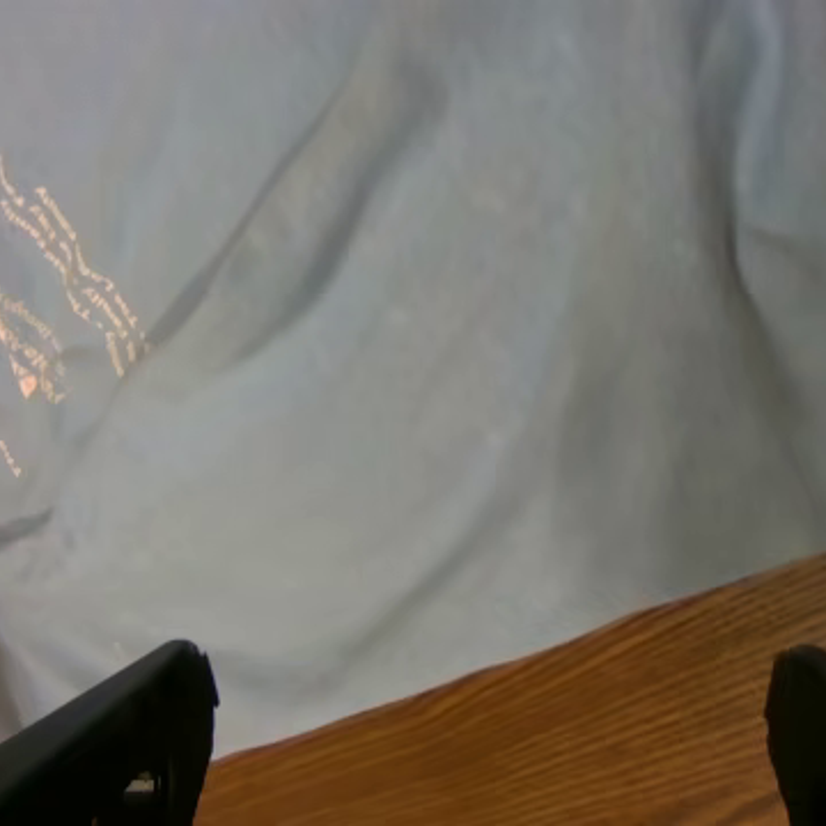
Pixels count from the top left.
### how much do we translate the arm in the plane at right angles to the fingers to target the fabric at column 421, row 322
Left 0.7 inches and up 0.5 inches

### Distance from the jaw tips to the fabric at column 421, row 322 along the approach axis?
4.2 inches

